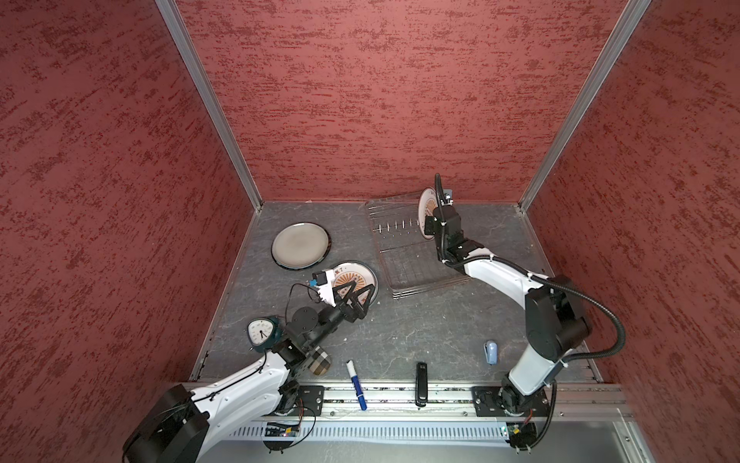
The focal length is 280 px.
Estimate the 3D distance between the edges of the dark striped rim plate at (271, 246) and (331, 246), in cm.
22.3
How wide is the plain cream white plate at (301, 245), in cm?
22.1
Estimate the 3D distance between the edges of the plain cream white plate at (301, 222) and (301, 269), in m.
0.20
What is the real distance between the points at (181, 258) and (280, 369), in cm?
46.9
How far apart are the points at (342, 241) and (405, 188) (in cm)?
36.7
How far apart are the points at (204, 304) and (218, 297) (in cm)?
9.1
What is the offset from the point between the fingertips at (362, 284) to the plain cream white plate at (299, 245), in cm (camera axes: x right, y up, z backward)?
-25.8, 8.8, -28.9
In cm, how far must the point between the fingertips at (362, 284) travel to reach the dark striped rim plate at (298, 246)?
39.7
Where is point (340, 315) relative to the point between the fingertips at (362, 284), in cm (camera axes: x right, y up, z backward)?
-5.1, -6.5, 7.0
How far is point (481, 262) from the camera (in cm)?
61.5
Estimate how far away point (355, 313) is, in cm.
69.6
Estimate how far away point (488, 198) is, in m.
1.29
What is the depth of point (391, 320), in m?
0.91
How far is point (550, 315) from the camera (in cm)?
47.3
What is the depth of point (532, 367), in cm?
58.1
